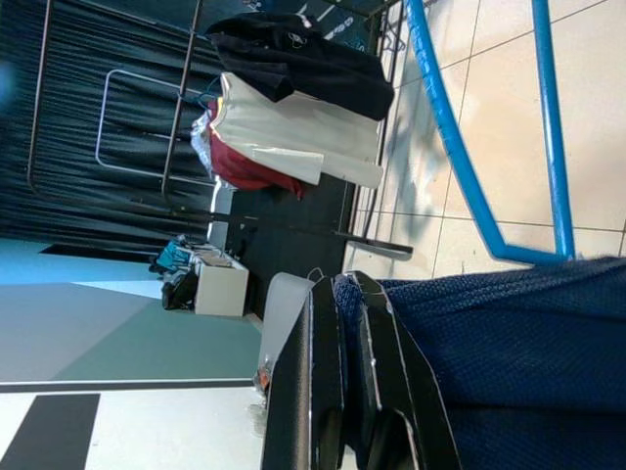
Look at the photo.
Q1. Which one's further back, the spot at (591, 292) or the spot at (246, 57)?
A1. The spot at (246, 57)

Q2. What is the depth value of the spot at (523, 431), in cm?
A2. 9.7 cm

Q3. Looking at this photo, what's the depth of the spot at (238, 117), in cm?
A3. 128.0 cm

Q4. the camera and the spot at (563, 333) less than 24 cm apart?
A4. Yep

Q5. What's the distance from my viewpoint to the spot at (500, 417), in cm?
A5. 9.7 cm

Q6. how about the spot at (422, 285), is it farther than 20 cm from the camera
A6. Nope

